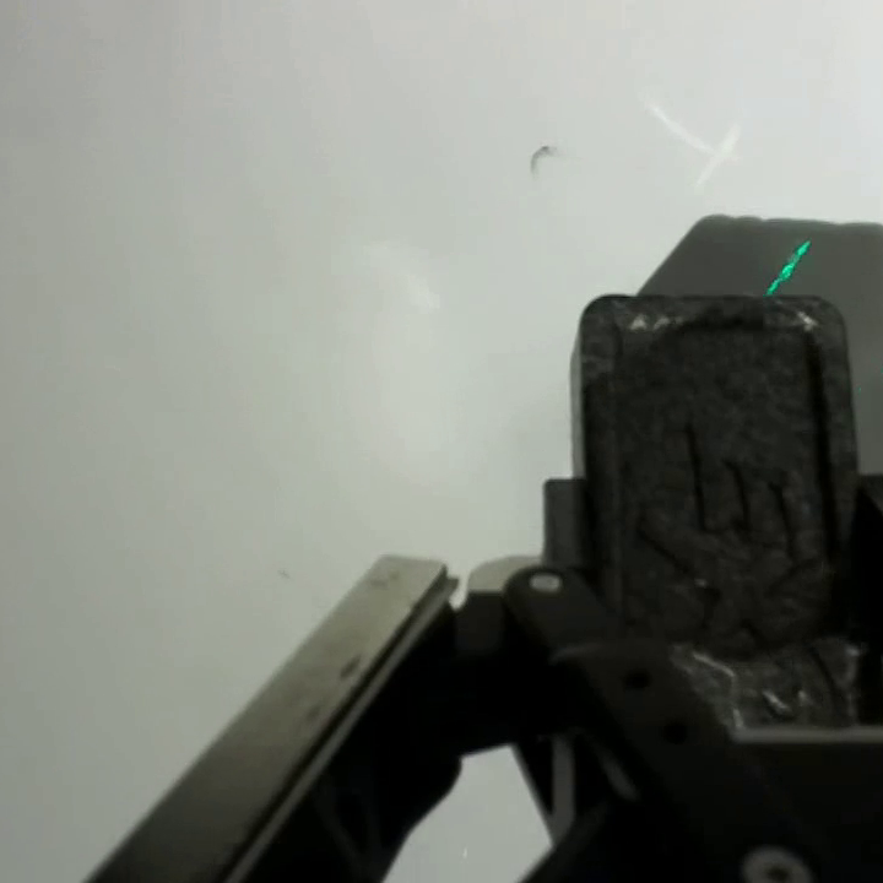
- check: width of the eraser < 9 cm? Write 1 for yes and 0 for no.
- 1
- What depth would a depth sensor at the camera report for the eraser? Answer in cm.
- Seen from the camera, the eraser lies at a depth of 15.9 cm.
